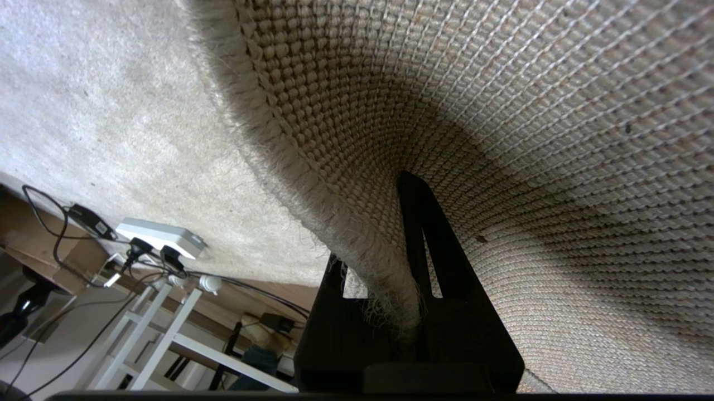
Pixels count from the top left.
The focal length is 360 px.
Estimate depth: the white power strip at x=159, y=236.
I'd say 62.3 cm.
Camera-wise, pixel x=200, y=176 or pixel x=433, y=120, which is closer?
Pixel x=433, y=120, I think.
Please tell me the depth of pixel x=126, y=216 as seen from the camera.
68.4 cm or so.
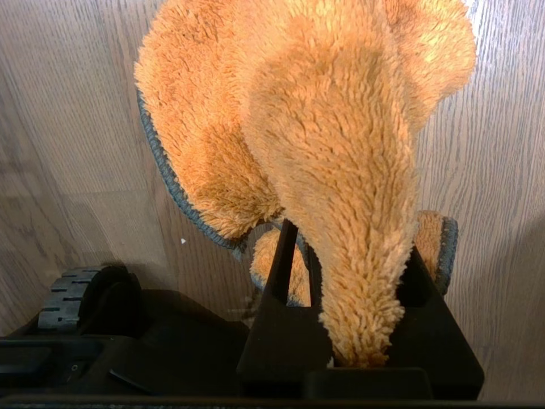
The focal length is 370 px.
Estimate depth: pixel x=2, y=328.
I'd say 65.2 cm.
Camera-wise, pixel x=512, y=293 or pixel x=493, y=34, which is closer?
Pixel x=493, y=34, I think.
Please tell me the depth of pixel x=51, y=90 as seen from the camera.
47.2 cm or so.
